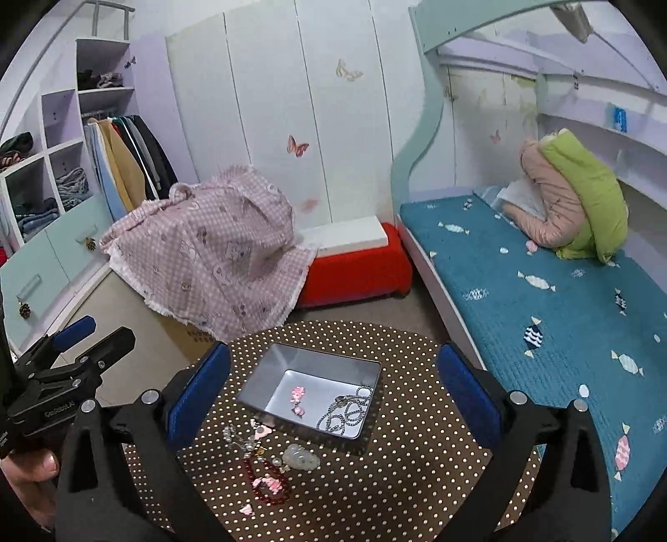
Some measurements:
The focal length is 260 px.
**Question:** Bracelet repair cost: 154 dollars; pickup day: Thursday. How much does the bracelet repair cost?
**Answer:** The bracelet repair costs 154 dollars.

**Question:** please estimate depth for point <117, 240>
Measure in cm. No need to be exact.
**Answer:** 77 cm

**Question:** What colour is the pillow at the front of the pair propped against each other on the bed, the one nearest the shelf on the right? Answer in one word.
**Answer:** Green

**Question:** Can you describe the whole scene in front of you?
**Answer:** You are looking at a bedroom with a bed on the right, an open wardrobe with hanging clothes on the left, and a white panelled wall with butterfly decorations at the back. In front of you is a round polka-dot table with an open tin and some beaded jewellery on it. A checked pink cloth is draped over something behind the table, next to a red upholstered seat.

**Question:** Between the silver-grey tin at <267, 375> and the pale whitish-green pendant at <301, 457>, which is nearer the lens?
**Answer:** The pale whitish-green pendant

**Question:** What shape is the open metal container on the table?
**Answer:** Rectangular with rounded corners

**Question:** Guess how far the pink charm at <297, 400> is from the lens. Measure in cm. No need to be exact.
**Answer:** 30 cm

